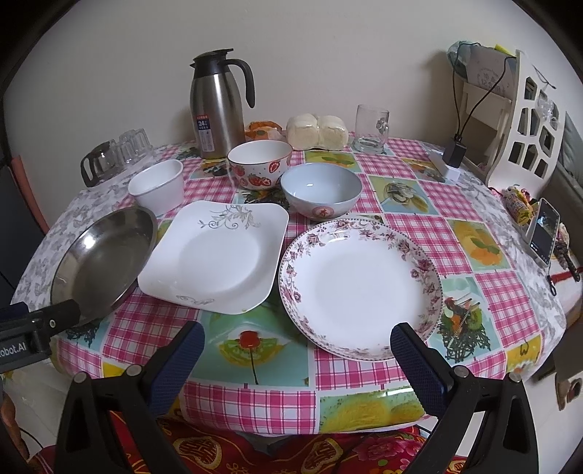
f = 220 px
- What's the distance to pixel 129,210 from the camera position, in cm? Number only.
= 31
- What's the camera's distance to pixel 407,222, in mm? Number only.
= 322
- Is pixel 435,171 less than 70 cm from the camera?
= Yes.
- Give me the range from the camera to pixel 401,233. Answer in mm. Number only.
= 262
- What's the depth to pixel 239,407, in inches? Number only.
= 6
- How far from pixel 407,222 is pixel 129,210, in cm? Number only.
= 47
